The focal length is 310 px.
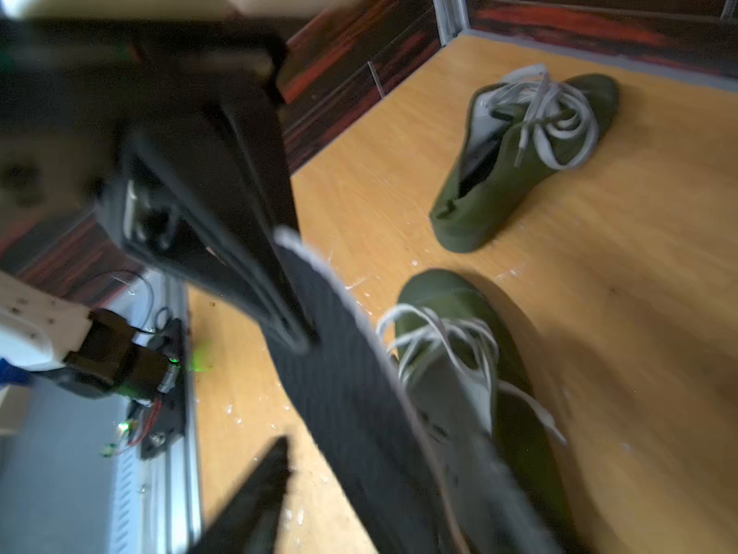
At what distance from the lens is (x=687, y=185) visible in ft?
0.94

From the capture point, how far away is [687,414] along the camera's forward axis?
0.21 m

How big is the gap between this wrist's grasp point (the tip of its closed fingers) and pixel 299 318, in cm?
4.6

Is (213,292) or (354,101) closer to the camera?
(213,292)

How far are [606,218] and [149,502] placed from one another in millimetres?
590

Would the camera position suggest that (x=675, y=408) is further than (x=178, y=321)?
No

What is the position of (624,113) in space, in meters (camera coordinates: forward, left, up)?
(0.357, -0.298, 0.178)

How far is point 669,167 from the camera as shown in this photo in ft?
0.99

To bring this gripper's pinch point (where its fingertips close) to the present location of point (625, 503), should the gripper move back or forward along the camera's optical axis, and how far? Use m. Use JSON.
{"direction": "forward", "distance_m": 0.111}

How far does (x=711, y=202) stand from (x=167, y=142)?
0.41m

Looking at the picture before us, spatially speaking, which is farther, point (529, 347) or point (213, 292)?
point (529, 347)

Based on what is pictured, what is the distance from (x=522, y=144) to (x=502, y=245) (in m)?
0.10

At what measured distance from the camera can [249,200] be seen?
0.10 m

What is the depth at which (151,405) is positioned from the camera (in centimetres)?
44.1

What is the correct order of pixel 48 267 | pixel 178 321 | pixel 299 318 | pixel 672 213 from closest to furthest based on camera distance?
pixel 299 318, pixel 672 213, pixel 178 321, pixel 48 267

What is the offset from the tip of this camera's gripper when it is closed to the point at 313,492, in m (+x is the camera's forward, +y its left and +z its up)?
(0.204, 0.055, -0.143)

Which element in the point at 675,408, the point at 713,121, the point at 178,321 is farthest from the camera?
the point at 178,321

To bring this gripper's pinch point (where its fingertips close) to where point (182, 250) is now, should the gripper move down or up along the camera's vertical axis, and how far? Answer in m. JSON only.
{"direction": "up", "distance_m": 0.059}

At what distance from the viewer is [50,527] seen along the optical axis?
42.4 centimetres

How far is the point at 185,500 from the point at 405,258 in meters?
0.36

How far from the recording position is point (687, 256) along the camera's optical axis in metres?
0.26

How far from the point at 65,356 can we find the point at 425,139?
53.6 centimetres

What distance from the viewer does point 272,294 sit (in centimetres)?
10.3

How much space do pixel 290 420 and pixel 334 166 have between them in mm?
406

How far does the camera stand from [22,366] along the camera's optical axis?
0.34 m

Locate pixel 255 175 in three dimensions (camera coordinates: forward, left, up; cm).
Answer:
(10.2, 3.7, 3.1)

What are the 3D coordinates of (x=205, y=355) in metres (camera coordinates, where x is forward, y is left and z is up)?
(0.467, 0.244, -0.110)
